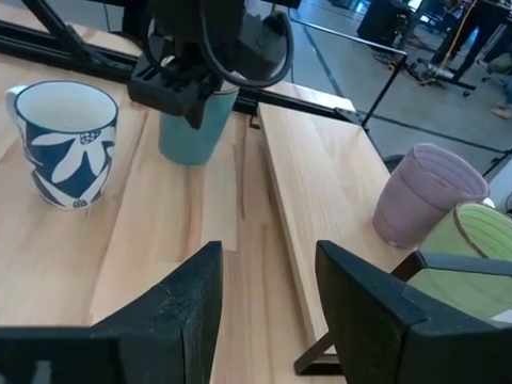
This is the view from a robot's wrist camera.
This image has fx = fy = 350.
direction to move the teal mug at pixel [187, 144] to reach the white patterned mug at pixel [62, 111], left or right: left
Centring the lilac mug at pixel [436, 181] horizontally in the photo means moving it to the left.
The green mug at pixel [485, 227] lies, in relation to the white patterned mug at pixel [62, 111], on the right side of it in the image.
